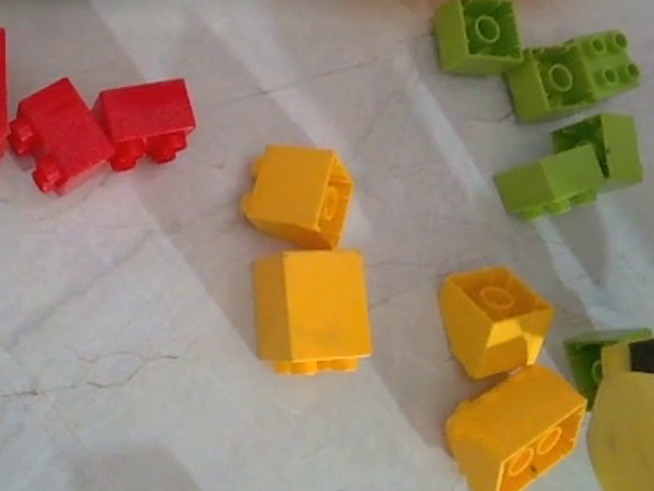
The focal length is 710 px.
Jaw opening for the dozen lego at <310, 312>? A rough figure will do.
4 cm
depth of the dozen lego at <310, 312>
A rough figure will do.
25 cm
